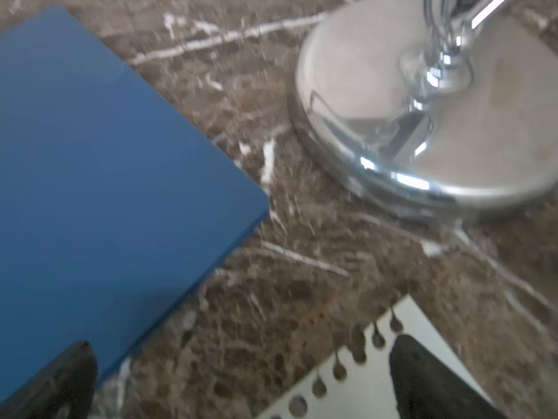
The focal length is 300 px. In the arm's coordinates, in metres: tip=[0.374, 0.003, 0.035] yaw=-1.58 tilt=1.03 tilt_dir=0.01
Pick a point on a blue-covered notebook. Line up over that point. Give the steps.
Blue-covered notebook: pixel (39, 207)
Where the gripper would land: (243, 361)
Error right in the image ≈ -0.102 m
Error up in the image ≈ 0.061 m
Image right, in the arm's axes = (cos(yaw), sin(yaw)) = (cos(-1.58), sin(-1.58)) = (-0.009, -1.000)
Image up, in the arm's axes = (-sin(yaw), cos(yaw)) = (1.000, -0.009)
Move = error right × image right + error up × image up = -0.102 × (-0.009, -1.000) + 0.061 × (1.000, -0.009) = (0.062, 0.101) m
Goal = tip + move = (0.374, 0.003) + (0.062, 0.101) = (0.436, 0.104) m
Distance to move = √(0.062² + 0.101²) = 0.119 m
Lined up before moving (within 0.02 m)? 0.119 ≥ 0.02, so no
